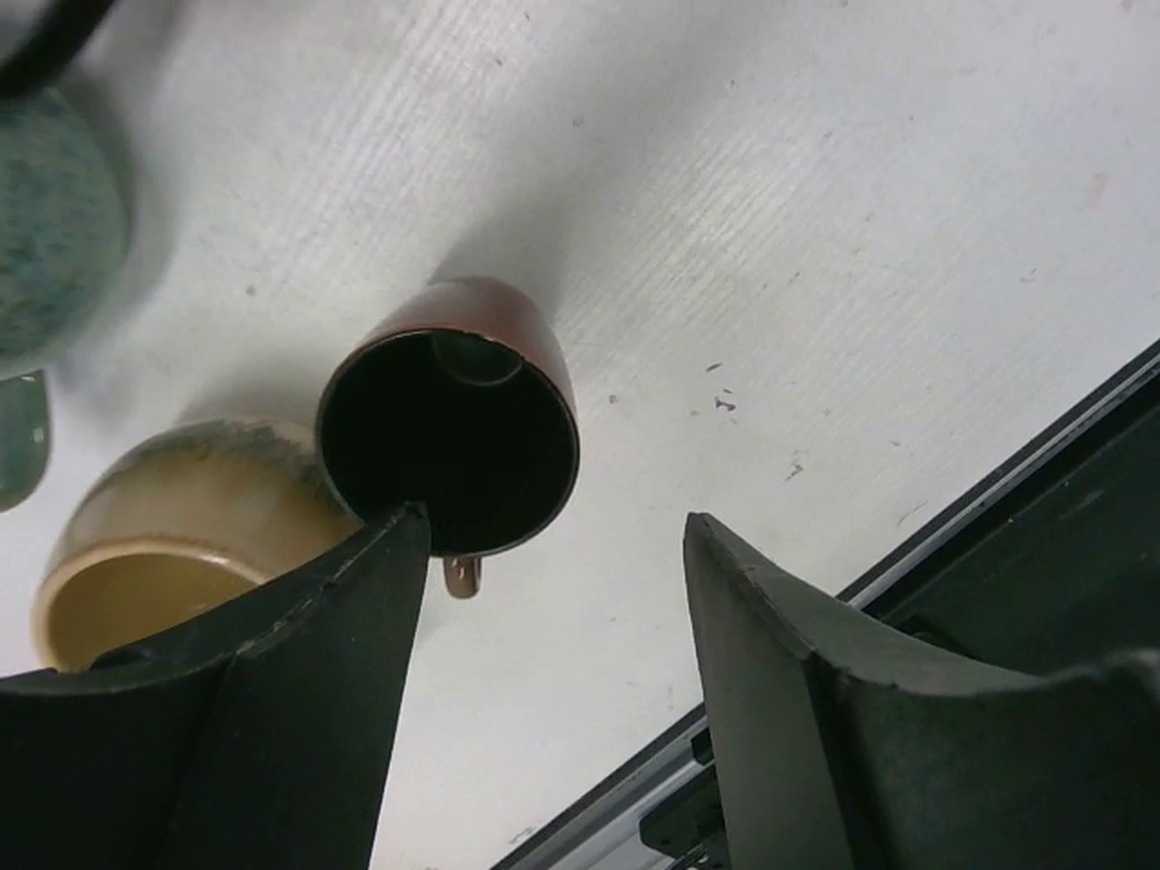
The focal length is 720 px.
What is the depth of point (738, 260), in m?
0.24
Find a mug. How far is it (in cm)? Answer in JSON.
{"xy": [448, 412], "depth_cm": 24.4}
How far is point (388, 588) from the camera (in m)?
0.12
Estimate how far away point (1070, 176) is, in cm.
23.0
